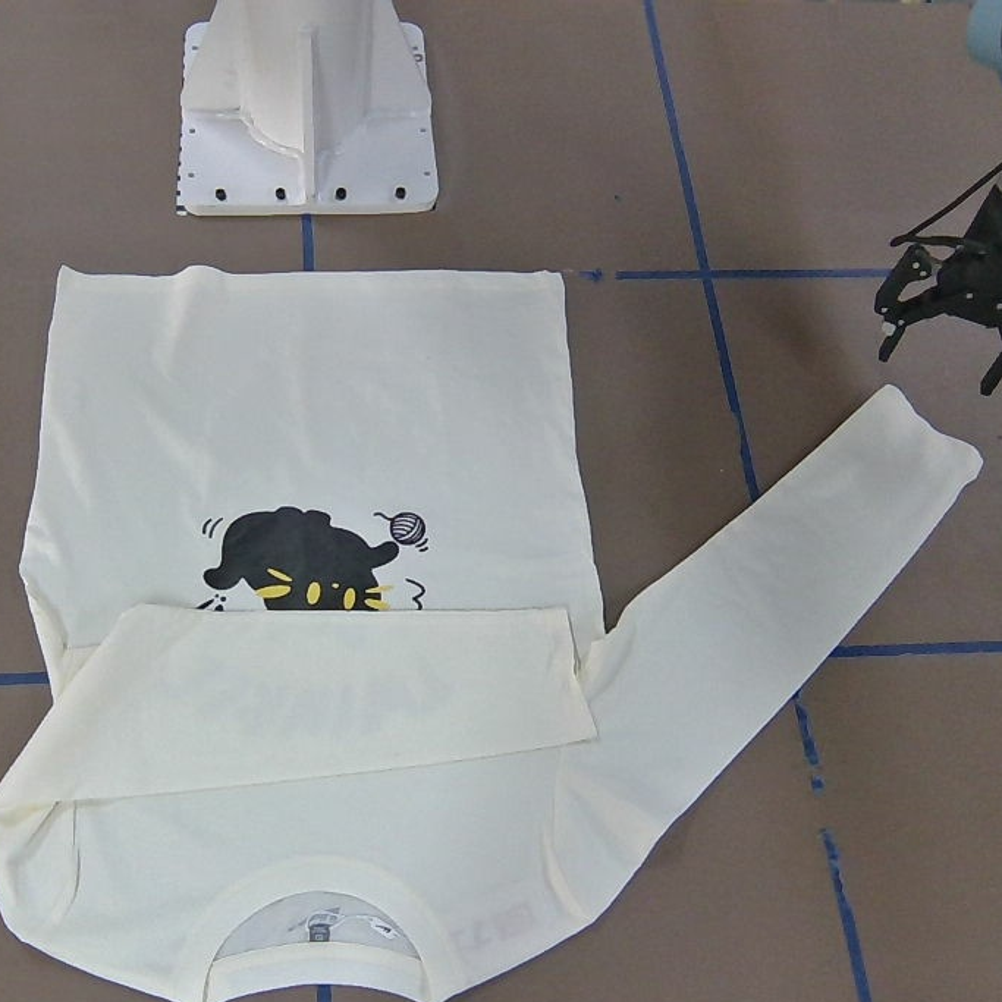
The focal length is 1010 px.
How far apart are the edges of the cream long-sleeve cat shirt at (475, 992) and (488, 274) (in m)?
0.647
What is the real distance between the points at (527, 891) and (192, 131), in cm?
81.3
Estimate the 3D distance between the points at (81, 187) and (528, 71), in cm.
50.7
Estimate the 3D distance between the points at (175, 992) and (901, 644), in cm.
65.1
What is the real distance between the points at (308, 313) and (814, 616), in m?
0.536
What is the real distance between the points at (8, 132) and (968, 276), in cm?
92.9
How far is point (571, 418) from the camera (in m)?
0.945
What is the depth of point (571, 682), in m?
0.824
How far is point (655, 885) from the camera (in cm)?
77.7
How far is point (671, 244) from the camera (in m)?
1.038
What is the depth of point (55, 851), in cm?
75.8
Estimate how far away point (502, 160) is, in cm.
107.4
